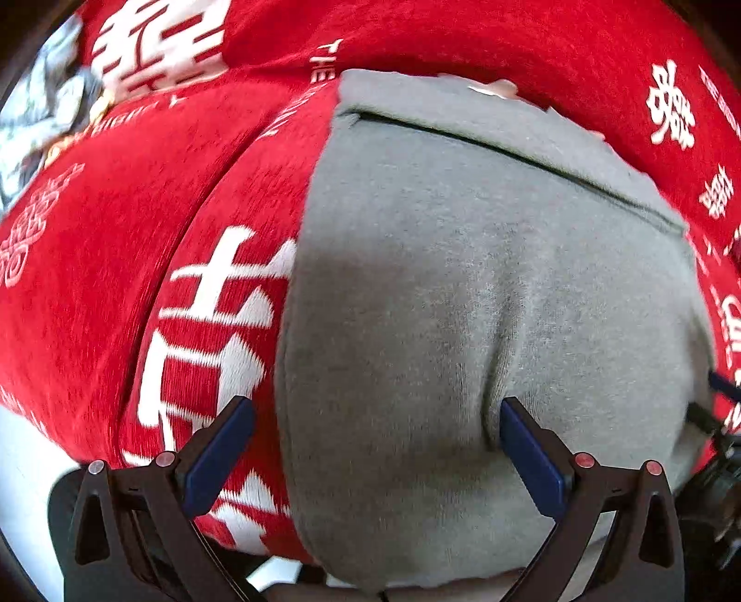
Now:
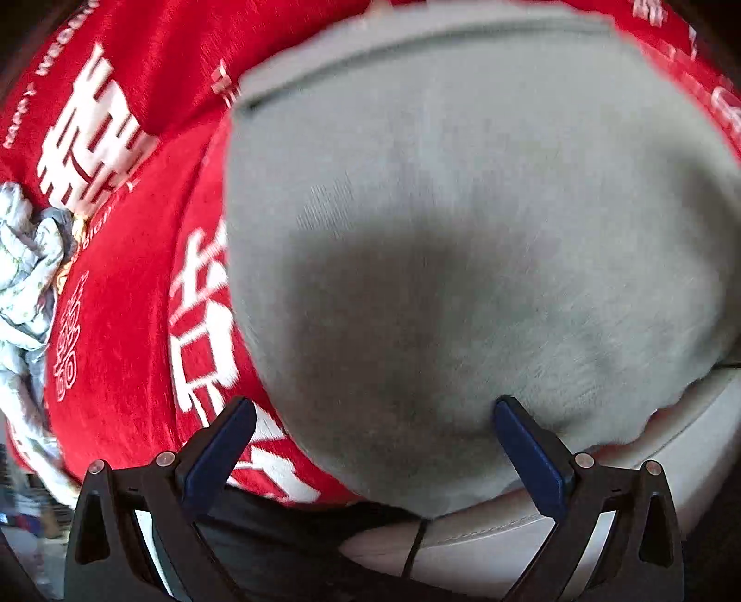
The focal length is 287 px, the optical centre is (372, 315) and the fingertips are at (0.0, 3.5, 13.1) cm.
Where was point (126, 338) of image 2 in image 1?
[92, 283]
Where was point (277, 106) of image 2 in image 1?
[386, 132]
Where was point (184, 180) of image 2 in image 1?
[234, 137]
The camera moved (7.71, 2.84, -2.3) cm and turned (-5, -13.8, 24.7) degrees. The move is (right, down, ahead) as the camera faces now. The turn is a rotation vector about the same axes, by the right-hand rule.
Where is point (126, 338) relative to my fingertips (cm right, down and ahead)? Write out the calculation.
In image 1: (92, 283)
Lens distortion: too large to triangulate
Depth by eye ~ 18.2 cm
Right of the camera ~ -21.6 cm
Down from the camera ~ 2.0 cm
Offset = (right, down, depth) - fingertips = (-21.6, 2.0, 18.2) - (0.0, 3.5, 13.1) = (-21.6, -1.5, 5.1) cm
Between the fingers? no
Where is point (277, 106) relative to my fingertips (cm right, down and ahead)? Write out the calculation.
In image 1: (386, 132)
Lens distortion: too large to triangulate
Depth by eye ~ 17.1 cm
Right of the camera ~ -7.4 cm
Down from the camera ~ -16.3 cm
Offset = (right, down, depth) - fingertips = (-7.4, -16.3, 17.1) - (0.0, 3.5, 13.1) = (-7.4, -19.8, 4.0) cm
Between the fingers? no
